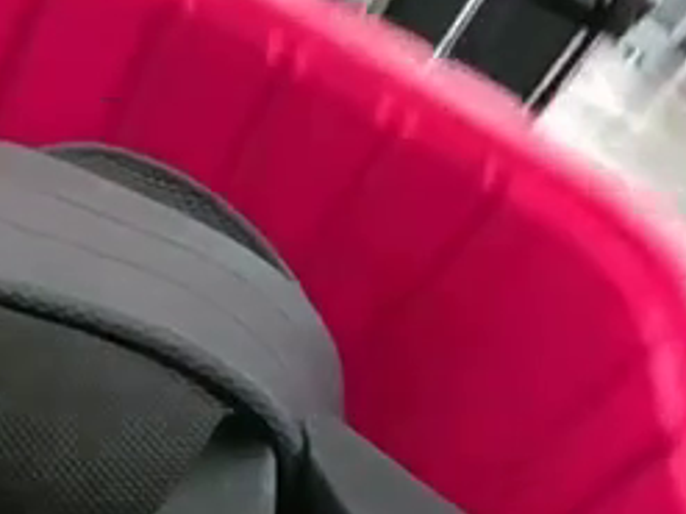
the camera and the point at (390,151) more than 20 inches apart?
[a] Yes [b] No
[b]

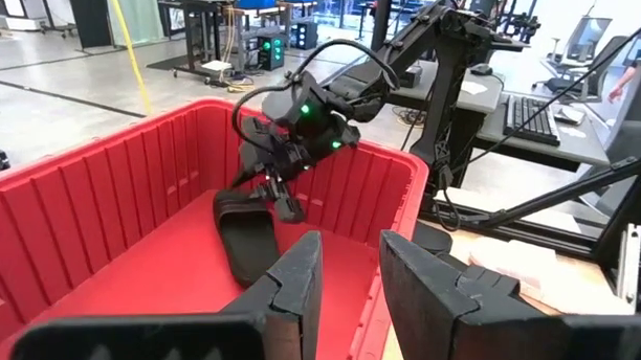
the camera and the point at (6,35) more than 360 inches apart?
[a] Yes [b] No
[b]

